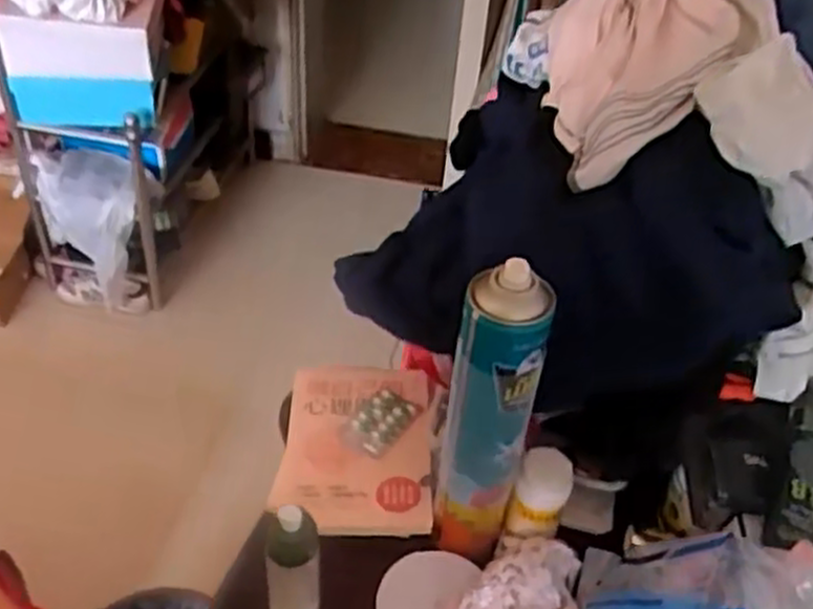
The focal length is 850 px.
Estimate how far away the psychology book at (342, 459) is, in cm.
86.5
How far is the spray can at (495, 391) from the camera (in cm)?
68.7
